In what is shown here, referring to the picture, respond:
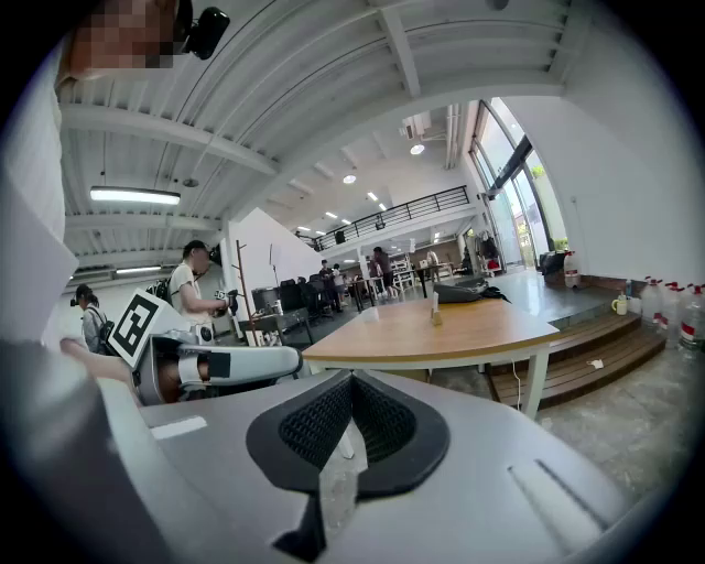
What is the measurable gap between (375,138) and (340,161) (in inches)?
54.32

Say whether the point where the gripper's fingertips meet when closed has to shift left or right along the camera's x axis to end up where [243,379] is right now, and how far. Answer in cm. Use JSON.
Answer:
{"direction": "left", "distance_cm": 7.8}

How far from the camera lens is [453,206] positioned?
5.113m

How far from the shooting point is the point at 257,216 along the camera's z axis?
3410mm

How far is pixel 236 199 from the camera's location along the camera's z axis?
7.663 ft

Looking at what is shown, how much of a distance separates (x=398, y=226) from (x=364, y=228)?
144.8cm

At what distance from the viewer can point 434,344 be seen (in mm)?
540

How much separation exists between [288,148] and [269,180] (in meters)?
0.515

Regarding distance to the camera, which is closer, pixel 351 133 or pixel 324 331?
pixel 351 133

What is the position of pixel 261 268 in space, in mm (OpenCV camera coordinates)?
(-1969, -378, 3328)

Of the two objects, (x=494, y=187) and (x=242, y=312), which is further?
(x=494, y=187)

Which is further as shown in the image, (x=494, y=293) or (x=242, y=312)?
(x=242, y=312)

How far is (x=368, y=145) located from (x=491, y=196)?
13.281ft

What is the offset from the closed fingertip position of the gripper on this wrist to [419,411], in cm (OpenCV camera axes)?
(3.4, -0.2, -5.1)

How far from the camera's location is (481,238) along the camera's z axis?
420.5 centimetres

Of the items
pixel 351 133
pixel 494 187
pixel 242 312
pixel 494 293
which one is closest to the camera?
pixel 494 293

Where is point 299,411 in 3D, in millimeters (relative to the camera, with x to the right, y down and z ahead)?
(-22, 51, 57)

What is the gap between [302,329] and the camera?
10.200 feet

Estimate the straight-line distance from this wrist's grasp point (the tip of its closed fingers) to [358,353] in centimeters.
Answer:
56.3

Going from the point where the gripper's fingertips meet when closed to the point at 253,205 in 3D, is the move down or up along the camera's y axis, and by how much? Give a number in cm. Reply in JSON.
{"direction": "up", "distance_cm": 136.7}

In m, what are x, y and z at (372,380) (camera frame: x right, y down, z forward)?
(0.011, 0.053, 0.085)

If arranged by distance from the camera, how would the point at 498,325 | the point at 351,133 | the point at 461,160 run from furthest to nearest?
the point at 461,160 → the point at 351,133 → the point at 498,325

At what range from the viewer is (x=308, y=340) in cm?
220.7

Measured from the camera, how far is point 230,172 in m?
1.717

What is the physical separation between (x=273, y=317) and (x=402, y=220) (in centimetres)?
591.5

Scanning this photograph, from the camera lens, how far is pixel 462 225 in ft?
18.169

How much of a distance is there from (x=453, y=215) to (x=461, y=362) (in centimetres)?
637.3
